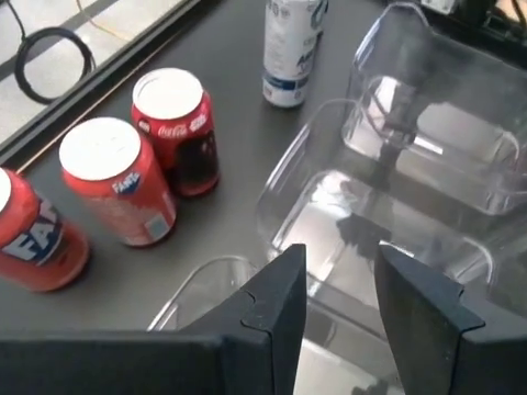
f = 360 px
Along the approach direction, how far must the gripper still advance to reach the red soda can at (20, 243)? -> 12.6cm
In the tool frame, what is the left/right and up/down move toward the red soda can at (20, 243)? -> 21.7cm to the left, 5.7cm down
